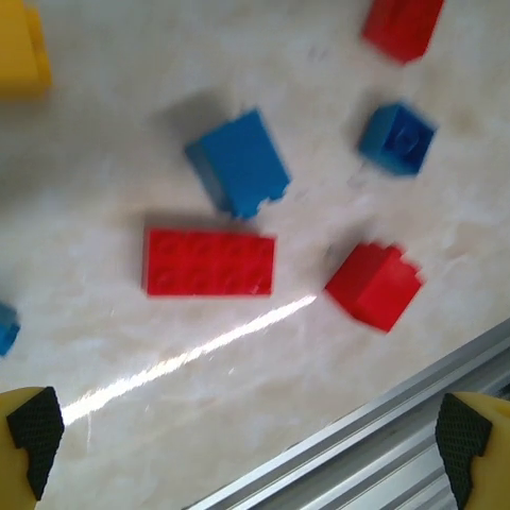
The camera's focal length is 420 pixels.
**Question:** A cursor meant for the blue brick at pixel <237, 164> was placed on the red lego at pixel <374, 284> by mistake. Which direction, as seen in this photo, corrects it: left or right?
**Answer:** left

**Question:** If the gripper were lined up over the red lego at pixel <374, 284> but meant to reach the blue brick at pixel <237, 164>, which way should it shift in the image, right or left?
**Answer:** left

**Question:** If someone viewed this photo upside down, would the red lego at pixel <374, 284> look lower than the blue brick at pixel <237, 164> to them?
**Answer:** no

